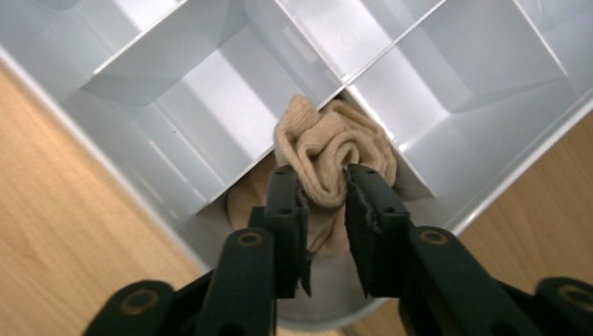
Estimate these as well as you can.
Q: Is point (58, 114) set back farther from the camera than point (483, 97)? (Y/N)
A: N.
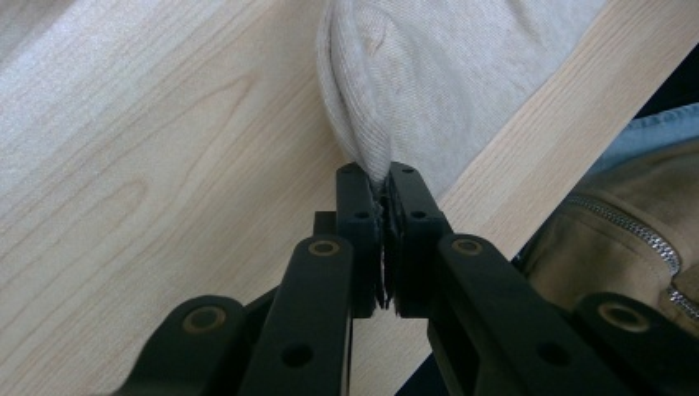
Q: Is point (567, 38) set back farther from the camera than point (12, 235)? (Y/N)
A: Y.
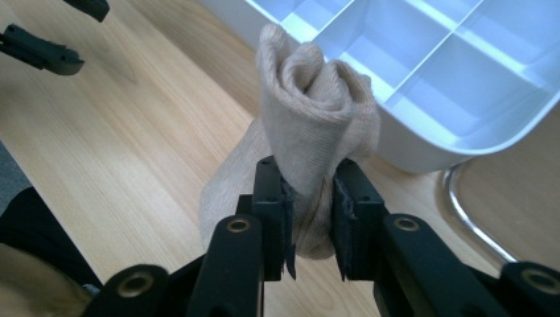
Q: Is point (153, 87) set back farther from the camera than the rolled-up beige sock @ (311, 126)? (Y/N)
A: Y.
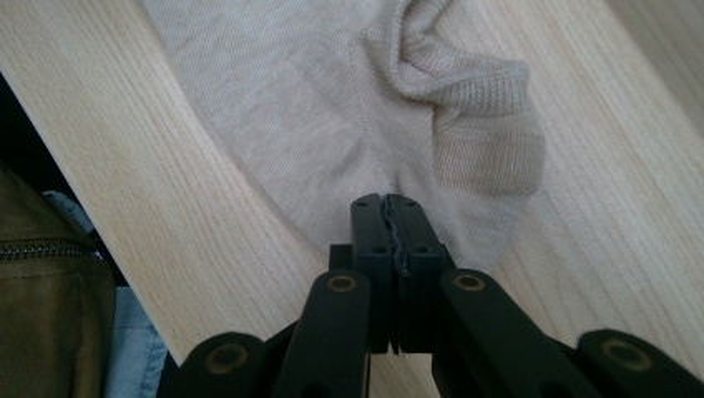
Q: Is point (78, 309) set back farther from the camera than the sock @ (332, 106)? (Y/N)
A: Y.
